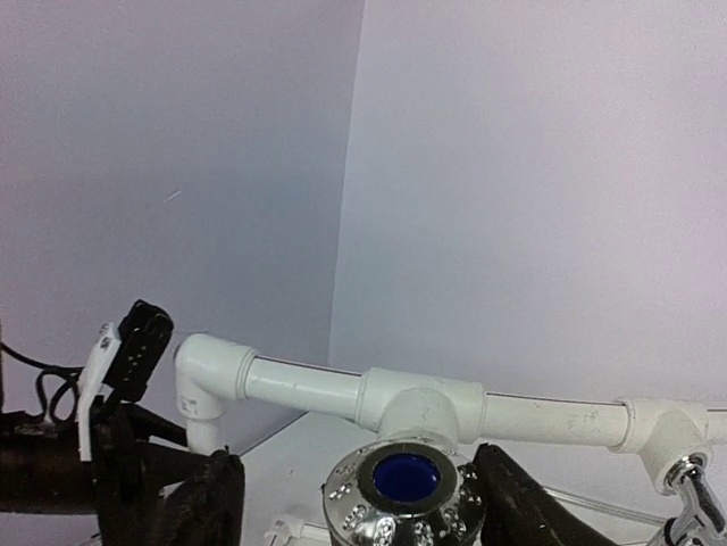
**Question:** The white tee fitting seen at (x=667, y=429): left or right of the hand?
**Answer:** Right

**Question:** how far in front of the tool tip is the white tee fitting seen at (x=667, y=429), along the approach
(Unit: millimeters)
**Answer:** Approximately 38 mm

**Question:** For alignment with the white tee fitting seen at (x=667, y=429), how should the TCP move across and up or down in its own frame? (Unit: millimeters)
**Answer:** Right 166 mm, down 56 mm

